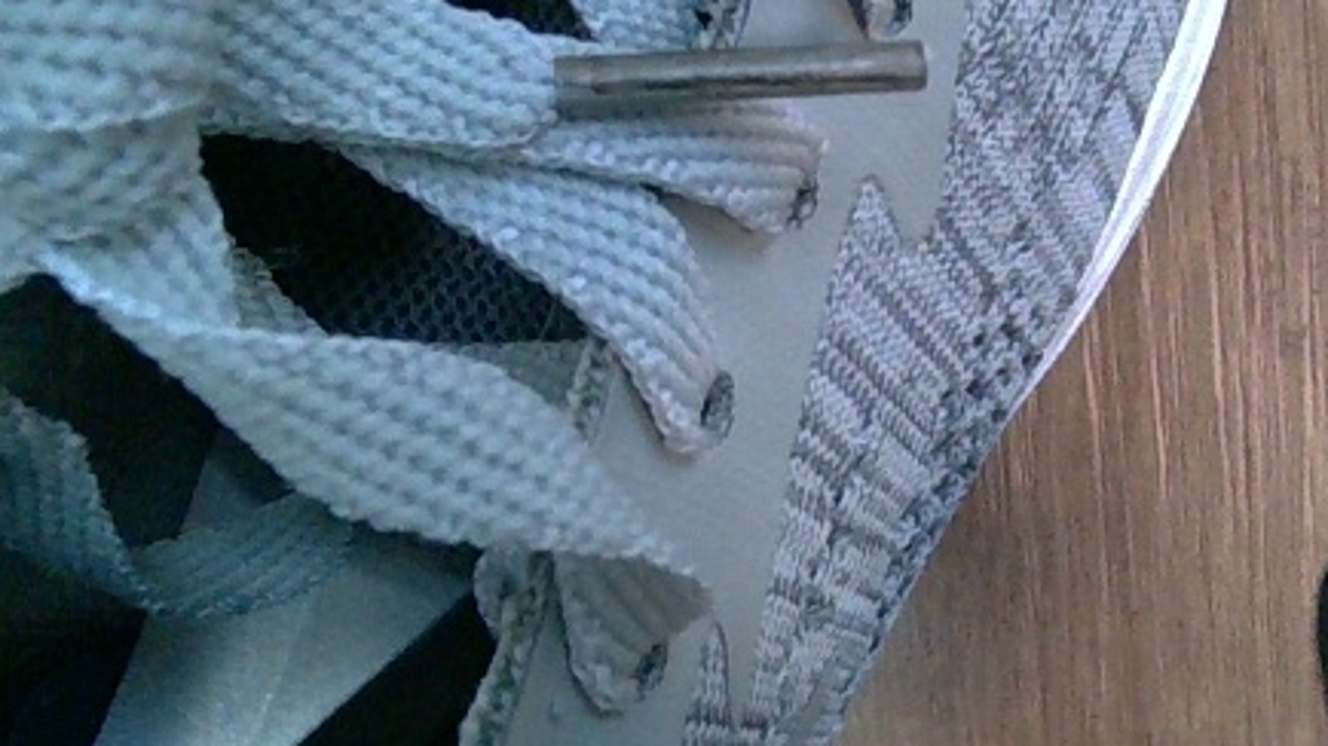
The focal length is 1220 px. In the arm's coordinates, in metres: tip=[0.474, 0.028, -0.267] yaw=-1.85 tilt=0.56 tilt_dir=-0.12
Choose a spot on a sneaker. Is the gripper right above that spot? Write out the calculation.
Sneaker: pixel (497, 206)
Going straight down, the gripper lands at: (944, 575)
Gap right in the image ≈ -0.023 m
Gap up in the image ≈ 0.026 m
Image right, in the arm's axes = (cos(yaw), sin(yaw)) = (cos(-1.85), sin(-1.85)) = (-0.276, -0.961)
Image up, in the arm's axes = (-sin(yaw), cos(yaw)) = (0.961, -0.276)
Move = gap right * image right + gap up * image up = -0.023 * (-0.276, -0.961) + 0.026 * (0.961, -0.276) = (0.031, 0.015) m
New position = tip + move = (0.474, 0.028) + (0.031, 0.015) = (0.505, 0.043) m
Length of the move = sqrt(0.031^2 + 0.015^2) = 0.034 m
Lined up (within 0.02 m)? 0.034 >= 0.02, so no
